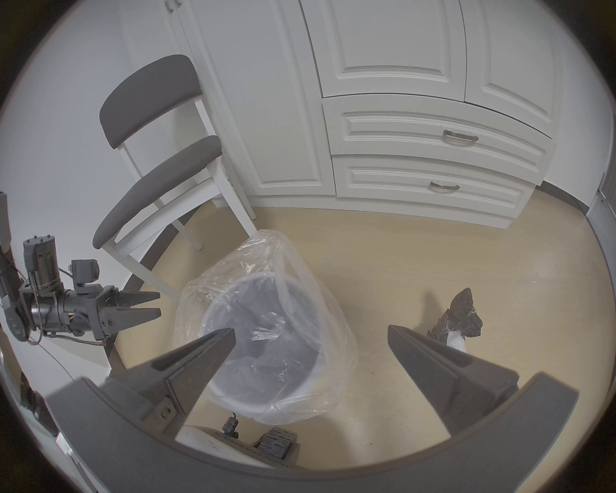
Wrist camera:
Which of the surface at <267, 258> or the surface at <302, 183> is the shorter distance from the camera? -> The surface at <267, 258>
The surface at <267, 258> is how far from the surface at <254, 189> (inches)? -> Approx. 22.9 in
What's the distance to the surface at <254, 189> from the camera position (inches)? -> Approx. 30.0 in
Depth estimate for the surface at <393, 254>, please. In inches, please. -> Approx. 21.0 in
